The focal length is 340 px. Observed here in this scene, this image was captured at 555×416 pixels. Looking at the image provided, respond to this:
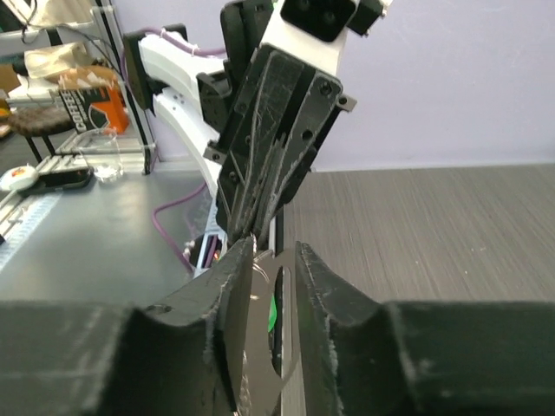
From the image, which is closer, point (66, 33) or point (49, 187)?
point (66, 33)

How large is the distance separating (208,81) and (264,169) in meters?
0.202

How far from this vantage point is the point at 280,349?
1.454 feet

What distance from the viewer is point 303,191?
70.6 cm

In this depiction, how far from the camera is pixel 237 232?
0.631 ft

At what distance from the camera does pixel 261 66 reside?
22.2 cm

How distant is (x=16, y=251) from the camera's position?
0.603 metres

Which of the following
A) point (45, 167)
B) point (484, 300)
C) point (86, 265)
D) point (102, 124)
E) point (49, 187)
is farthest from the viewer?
point (102, 124)

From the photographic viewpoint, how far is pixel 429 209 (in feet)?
2.110

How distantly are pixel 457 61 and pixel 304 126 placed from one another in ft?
2.023

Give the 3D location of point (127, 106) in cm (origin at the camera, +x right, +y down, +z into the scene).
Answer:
(-32.3, -21.7, 72.2)

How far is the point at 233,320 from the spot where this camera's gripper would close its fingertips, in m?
0.057

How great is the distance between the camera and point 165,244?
60.3cm

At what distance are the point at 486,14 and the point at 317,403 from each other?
768mm

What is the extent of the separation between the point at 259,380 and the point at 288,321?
258mm

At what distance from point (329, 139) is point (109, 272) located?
0.533 metres

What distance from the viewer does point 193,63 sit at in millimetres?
405

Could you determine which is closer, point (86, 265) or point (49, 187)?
point (86, 265)

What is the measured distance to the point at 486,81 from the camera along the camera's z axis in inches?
27.42

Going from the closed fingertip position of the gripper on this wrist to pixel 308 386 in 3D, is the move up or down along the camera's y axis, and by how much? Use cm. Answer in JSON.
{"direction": "down", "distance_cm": 3.1}

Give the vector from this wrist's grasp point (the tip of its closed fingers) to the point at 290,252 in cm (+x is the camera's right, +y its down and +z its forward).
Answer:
(2.3, 5.7, 42.2)

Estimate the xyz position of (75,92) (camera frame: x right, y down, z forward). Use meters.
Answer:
(-0.526, -0.298, 0.867)

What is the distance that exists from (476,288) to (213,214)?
18.10 inches

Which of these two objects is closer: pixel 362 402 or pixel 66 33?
pixel 362 402

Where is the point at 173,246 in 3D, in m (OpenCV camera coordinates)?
(-0.183, 0.068, 0.591)

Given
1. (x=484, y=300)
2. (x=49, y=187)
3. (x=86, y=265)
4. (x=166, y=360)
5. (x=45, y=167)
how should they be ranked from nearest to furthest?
1. (x=166, y=360)
2. (x=484, y=300)
3. (x=86, y=265)
4. (x=49, y=187)
5. (x=45, y=167)

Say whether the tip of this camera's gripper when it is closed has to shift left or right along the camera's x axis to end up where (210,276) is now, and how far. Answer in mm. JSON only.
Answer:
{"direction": "left", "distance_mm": 17}
